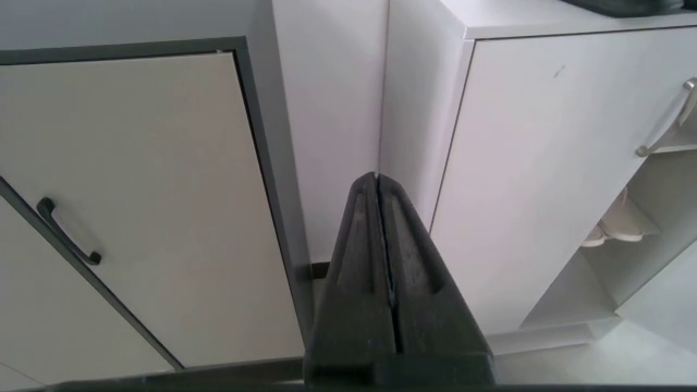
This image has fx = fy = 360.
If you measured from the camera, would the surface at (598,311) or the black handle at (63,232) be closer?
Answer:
The black handle at (63,232).
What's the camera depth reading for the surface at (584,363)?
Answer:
84.0 centimetres.
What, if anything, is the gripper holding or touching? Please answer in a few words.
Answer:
Nothing visible
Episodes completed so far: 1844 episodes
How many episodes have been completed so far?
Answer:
A total of 1844 episodes have been completed so far.
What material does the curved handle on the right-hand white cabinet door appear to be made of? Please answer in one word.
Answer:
Metal
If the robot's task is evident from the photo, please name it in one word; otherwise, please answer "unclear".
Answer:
Unclear
